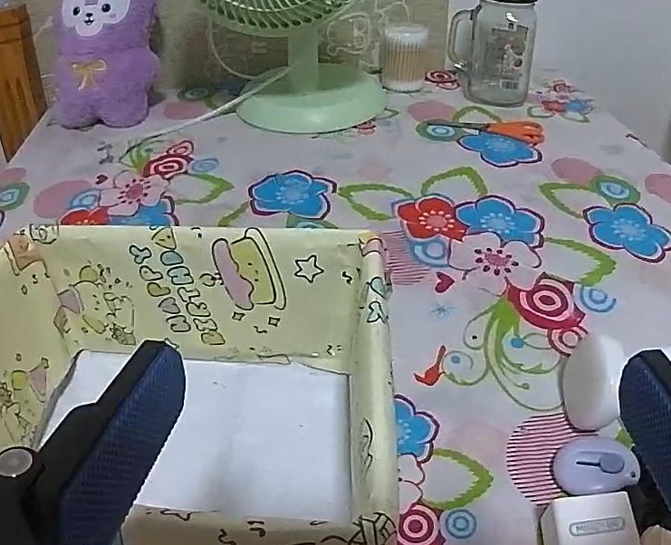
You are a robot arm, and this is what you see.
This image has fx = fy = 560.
Comparing how far the flowered cloth at pixel column 483, row 209 and the open box at pixel column 229, row 535 are from the camera, the nearer is the open box.
Comparing how far the spot at pixel column 375, row 36 and the spot at pixel column 81, row 528 are from the camera, the nearer is the spot at pixel column 81, row 528.
Comparing how far the spot at pixel column 117, row 448 and the spot at pixel column 344, row 406 are from the camera, the nearer is the spot at pixel column 117, row 448.
Comparing how far the spot at pixel column 606, row 105 and the spot at pixel column 477, row 179 are from the camera, the nearer is the spot at pixel column 477, row 179.
